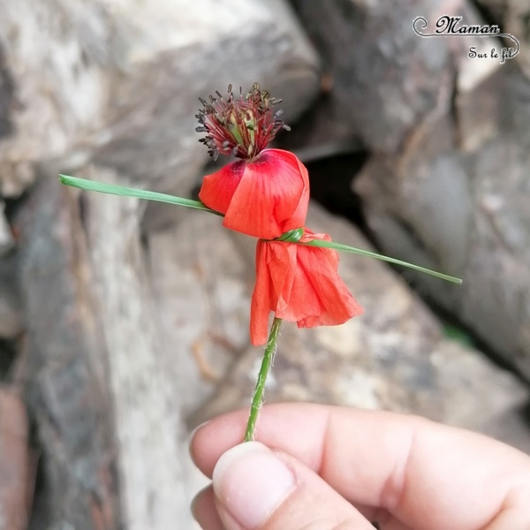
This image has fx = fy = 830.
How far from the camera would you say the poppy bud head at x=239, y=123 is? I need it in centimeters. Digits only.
15.1
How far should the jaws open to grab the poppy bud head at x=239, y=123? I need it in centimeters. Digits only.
1.6
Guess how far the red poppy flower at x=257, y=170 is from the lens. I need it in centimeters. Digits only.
15.0
